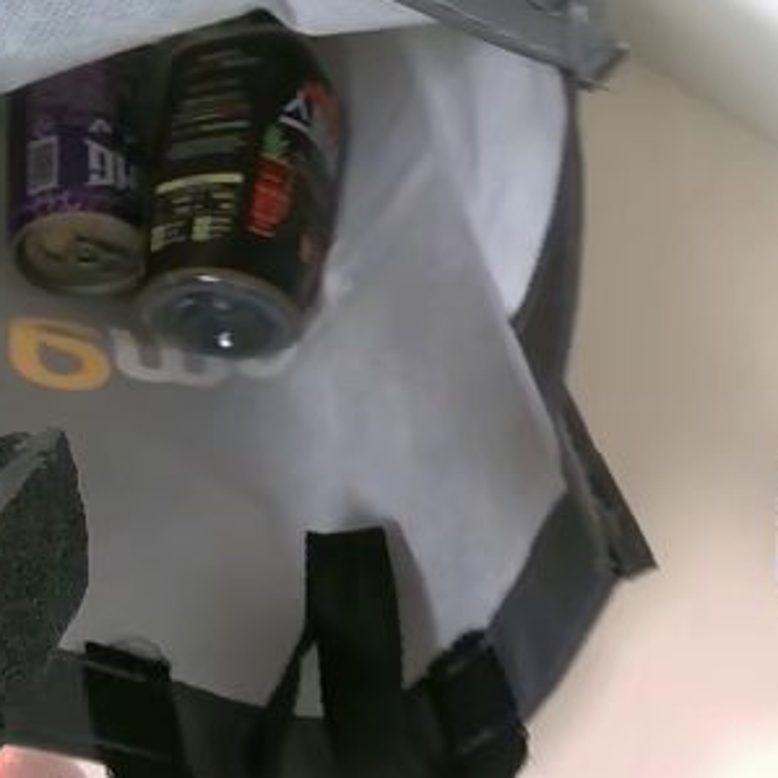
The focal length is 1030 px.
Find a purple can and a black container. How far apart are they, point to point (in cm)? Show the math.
Purple can: at (84, 173), depth ≈ 39.1 cm
Black container: at (243, 173), depth ≈ 38.4 cm
Difference across the image ≈ 6.3 cm
Depth difference = 39.1 - 38.4 = 0.7 cm
Distance = √(difference across the image² + depth difference²) = √(6.3² + 0.7²) = 6.3 cm
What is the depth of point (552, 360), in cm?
27.4
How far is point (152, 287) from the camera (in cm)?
37.9
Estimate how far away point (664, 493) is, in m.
0.381
